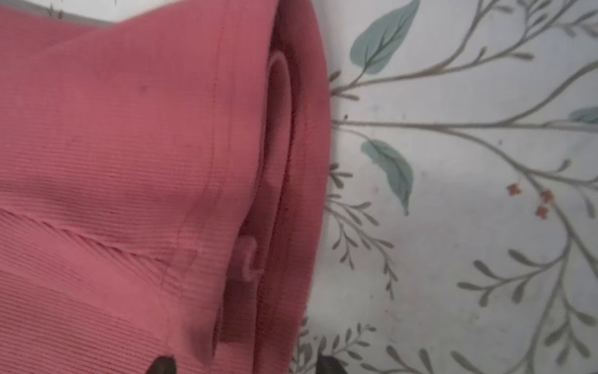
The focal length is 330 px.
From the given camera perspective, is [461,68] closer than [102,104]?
No

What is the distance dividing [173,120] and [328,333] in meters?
0.09

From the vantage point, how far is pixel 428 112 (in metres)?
0.13

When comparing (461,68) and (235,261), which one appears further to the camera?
(461,68)

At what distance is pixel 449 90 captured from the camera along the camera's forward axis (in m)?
0.13

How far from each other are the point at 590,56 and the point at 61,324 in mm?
210

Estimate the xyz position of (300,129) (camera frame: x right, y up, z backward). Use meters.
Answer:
(0.000, 0.019, -0.122)

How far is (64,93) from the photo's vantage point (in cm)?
10.7

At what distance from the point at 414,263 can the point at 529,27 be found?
0.09 metres

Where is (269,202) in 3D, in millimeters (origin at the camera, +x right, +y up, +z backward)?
(-11, -5, -117)

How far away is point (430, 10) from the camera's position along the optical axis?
0.419 feet

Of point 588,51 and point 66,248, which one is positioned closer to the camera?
point 66,248

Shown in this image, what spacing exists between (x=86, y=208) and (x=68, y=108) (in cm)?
3.5

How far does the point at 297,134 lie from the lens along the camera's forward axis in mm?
122

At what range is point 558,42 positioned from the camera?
0.415 ft

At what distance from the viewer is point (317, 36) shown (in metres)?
0.12

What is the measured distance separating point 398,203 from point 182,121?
80 mm

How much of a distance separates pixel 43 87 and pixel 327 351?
138 mm

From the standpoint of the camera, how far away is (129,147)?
0.346 ft

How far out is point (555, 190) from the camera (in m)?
0.12

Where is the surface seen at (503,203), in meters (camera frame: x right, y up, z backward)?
(0.067, -0.005, -0.125)
